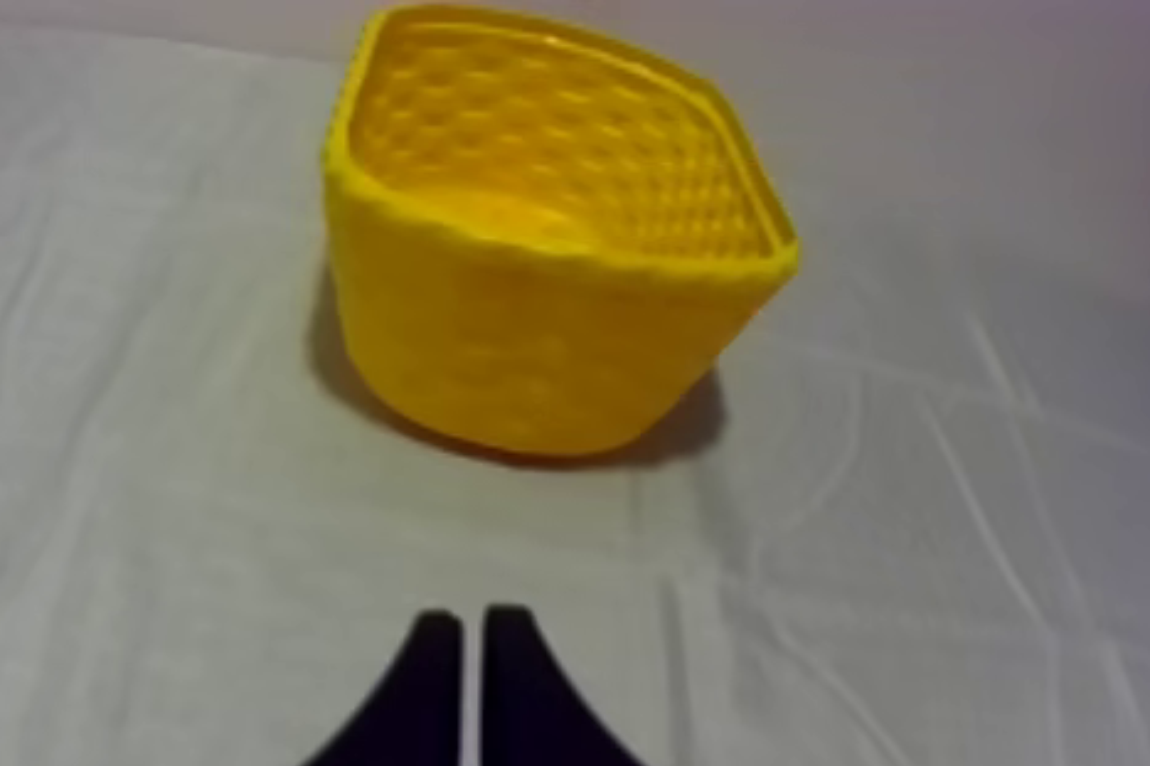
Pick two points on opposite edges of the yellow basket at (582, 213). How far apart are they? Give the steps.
True size ≈ 15.4 cm
Opposite edges: (326, 176), (758, 305)
Size in pixels = √((758 - 326)² + (305 - 176)²) = 451 px
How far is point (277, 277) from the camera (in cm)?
41.8
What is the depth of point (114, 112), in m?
0.490
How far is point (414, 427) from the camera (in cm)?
37.4
